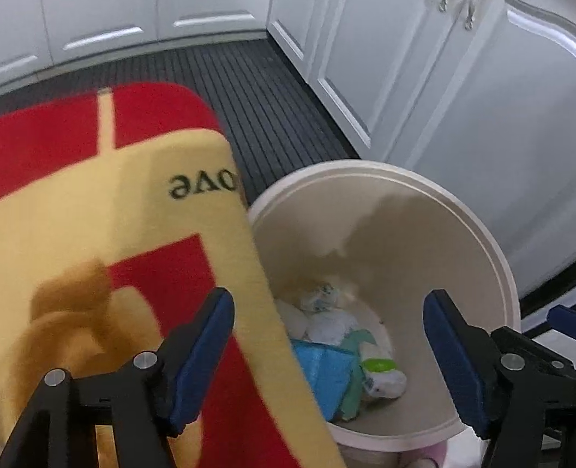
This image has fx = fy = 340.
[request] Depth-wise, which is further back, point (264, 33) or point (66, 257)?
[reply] The more distant is point (264, 33).
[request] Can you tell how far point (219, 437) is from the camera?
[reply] Roughly 12.8cm.
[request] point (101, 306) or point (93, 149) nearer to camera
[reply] That's point (101, 306).
